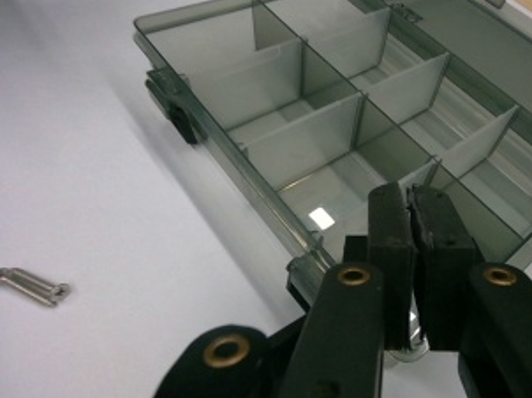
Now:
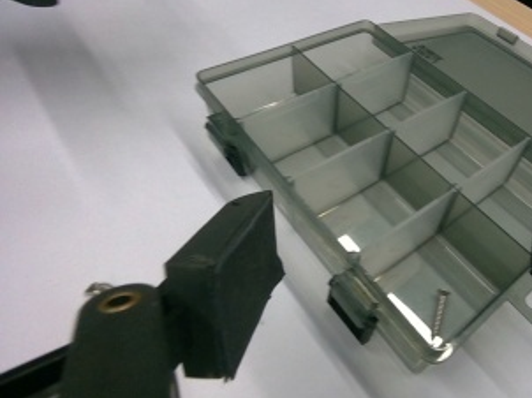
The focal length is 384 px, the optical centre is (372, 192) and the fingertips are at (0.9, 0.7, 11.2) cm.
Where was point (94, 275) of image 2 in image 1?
[8, 259]
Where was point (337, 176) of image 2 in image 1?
[301, 145]
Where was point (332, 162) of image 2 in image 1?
[293, 128]
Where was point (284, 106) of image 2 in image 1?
[240, 62]
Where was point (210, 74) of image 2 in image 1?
[151, 23]
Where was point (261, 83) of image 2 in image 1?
[214, 36]
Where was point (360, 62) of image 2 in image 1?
[332, 19]
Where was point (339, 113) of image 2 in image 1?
[305, 74]
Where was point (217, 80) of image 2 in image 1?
[160, 30]
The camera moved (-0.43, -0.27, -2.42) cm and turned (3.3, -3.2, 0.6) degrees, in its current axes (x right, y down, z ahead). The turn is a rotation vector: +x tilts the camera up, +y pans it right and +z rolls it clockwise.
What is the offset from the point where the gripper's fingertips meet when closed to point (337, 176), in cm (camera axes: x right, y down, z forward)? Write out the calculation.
Match in image 1: (301, 145)
Lens distortion: small
Corrected for the turn = (301, 145) rotated by (-3.3, 3.2, -0.6) degrees = (323, 168)
Disparity in x = 323 - 337 = -14 px
Pixels from centre = 323 - 372 = -49 px
Depth = (focal length * move right - pixels from centre * move ahead) / disparity = (384 * (-0.43) - (-49) * (-2.42)) / (-14) = (-165.12 - 118.58) / (-14) = -283.7 / (-14) = 20.3 cm
Right of the camera = (x - centre x) * depth / focal length = (337 - 372) * 20.3 / 384 = -1.9 cm
Down from the camera = (y - centre y) * depth / focal length = (176 - 192) * 20.3 / 384 = -0.8 cm
From the fingertips = (right, down, depth) - fingertips = (-1.9, -0.8, 20.3) - (0.9, 0.7, 11.2) = (-2.8, -1.5, 9.1) cm
Between the fingers? no
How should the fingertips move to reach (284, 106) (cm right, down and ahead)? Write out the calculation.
Match in image 1: (240, 62)
Lens distortion: small
Corrected for the turn = (240, 62) rotated by (-3.3, 3.2, -0.6) degrees = (264, 89)
Disparity in x = 264 - 284 = -20 px
Pixels from centre = 264 - 372 = -108 px
Depth = (focal length * move right - pixels from centre * move ahead) / disparity = (384 * (-0.43) - (-108) * (-2.42)) / (-20) = (-165.12 - 261.36) / (-20) = -426.48 / (-20) = 21.3 cm
Right of the camera = (x - centre x) * depth / focal length = (284 - 372) * 21.3 / 384 = -4.9 cm
Down from the camera = (y - centre y) * depth / focal length = (106 - 192) * 21.3 / 384 = -4.8 cm
From the fingertips = (right, down, depth) - fingertips = (-4.9, -4.8, 21.3) - (0.9, 0.7, 11.2) = (-5.8, -5.5, 10.1) cm
Between the fingers? no
